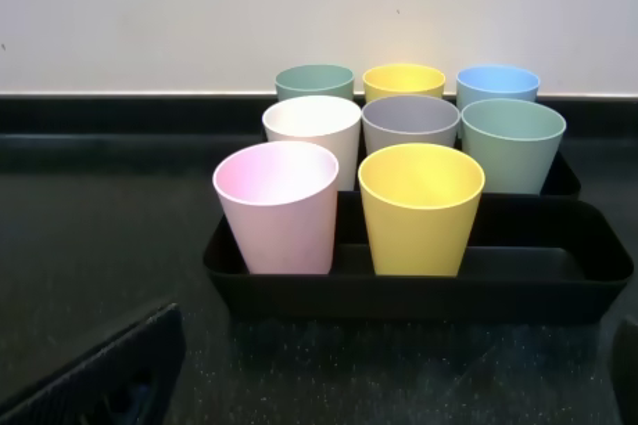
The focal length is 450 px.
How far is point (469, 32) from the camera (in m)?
0.444
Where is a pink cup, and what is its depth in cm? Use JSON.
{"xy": [276, 176], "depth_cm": 29.1}
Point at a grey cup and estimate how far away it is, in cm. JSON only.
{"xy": [405, 118], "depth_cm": 37.2}
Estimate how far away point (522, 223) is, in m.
0.324
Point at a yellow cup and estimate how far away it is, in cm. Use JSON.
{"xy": [420, 180], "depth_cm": 29.6}
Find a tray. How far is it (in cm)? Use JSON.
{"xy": [547, 263], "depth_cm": 32.4}
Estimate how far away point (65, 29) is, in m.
0.464
